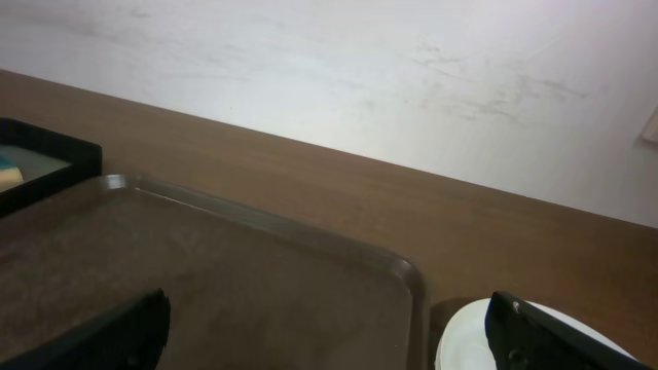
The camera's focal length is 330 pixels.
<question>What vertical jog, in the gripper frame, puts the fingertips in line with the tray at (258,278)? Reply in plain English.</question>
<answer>The gripper should go 146 mm down.</answer>
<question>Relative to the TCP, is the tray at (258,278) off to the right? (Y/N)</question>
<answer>N</answer>
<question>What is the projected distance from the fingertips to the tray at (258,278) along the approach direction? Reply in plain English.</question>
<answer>183 mm ahead.</answer>
